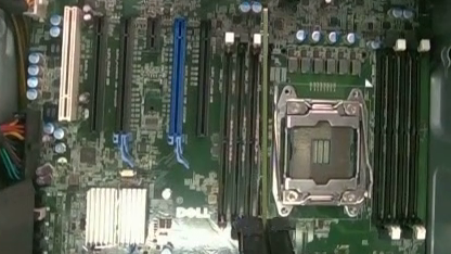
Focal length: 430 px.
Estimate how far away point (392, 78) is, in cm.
34.9
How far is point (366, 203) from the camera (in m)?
0.344
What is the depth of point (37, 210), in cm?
31.8
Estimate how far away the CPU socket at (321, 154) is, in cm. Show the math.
Physical size ≈ 8.3 cm
Opposite edges: (321, 100), (321, 205)
Size in pixels = 205 − 100 = 105 px
Depth = focal length × physical size / size in pixels = 430 × 8.3 / 105 = 34.0 cm
